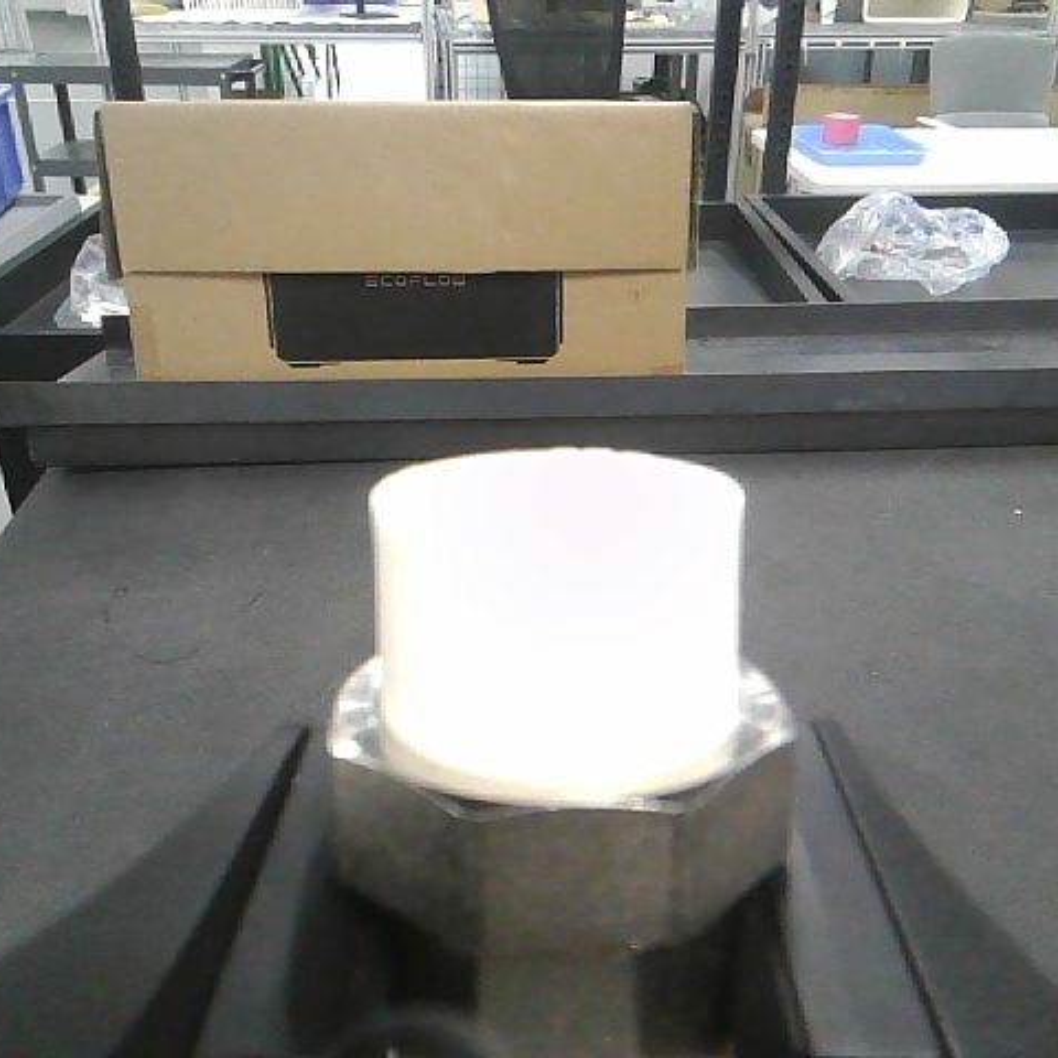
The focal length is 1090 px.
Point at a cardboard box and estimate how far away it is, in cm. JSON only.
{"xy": [393, 232], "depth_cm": 87.7}
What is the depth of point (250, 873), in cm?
8.8
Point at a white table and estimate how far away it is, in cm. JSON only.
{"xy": [1030, 162], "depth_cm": 213.0}
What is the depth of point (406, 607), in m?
0.095
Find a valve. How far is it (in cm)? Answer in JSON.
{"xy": [556, 849], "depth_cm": 8.1}
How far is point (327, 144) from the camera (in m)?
0.849
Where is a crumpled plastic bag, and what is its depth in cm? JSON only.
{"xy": [918, 232], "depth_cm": 140.7}
